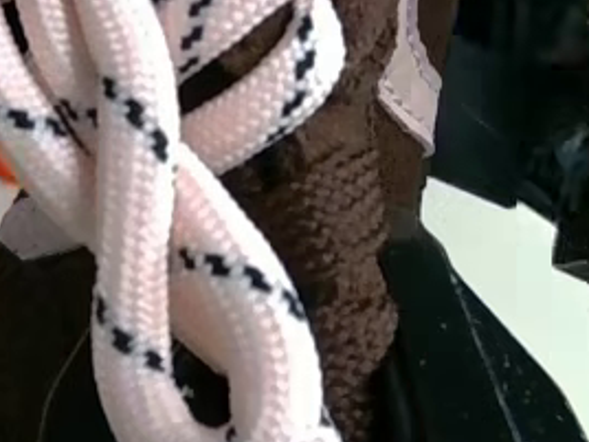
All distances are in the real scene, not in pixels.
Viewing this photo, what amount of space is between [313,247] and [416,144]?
2.1 cm

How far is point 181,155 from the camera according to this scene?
0.199 ft

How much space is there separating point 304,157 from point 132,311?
0.058ft

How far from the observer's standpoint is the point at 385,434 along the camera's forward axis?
0.211ft

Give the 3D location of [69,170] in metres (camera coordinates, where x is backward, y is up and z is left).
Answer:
(-0.061, 0.004, 0.016)

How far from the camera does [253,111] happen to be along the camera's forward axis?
0.201ft

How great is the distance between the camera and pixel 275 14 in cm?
6.3

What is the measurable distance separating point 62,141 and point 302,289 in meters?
0.021

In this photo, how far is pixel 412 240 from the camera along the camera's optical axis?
0.244 feet

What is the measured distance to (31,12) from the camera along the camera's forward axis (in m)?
0.059

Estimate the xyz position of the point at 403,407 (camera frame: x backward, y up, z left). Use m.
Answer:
(-0.063, -0.013, -0.007)

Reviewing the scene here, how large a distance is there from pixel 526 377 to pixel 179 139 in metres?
0.031

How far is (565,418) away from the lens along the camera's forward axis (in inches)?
2.53

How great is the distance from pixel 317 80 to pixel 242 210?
0.012 m

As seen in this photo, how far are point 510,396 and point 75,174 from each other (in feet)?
0.114

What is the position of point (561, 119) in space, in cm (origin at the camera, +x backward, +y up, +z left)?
(-12.9, 1.5, -3.8)

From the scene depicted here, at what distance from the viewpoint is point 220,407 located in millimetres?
61

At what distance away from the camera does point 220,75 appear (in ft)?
0.208
